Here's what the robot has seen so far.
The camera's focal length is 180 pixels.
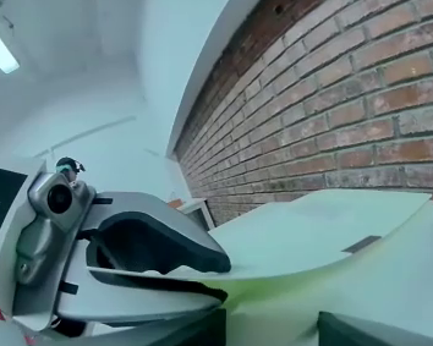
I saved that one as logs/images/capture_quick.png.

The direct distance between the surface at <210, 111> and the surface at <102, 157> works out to 2.23 meters.
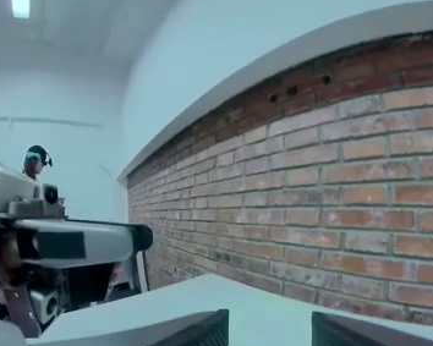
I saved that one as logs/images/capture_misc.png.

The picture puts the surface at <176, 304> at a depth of 0.43 meters.
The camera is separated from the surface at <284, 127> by 0.61 meters.
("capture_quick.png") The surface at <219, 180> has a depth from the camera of 1.48 meters.
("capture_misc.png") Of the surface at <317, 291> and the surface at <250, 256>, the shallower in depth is the surface at <317, 291>.
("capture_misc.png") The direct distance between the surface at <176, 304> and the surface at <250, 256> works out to 0.33 meters.
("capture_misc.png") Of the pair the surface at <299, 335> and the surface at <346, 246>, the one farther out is the surface at <346, 246>.
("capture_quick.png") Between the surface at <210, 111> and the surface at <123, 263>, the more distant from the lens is the surface at <210, 111>.
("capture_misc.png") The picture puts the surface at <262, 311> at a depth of 0.36 meters.
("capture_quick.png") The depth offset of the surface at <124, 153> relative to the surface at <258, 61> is 2.09 meters.
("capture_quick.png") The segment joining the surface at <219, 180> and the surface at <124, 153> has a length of 1.95 meters.
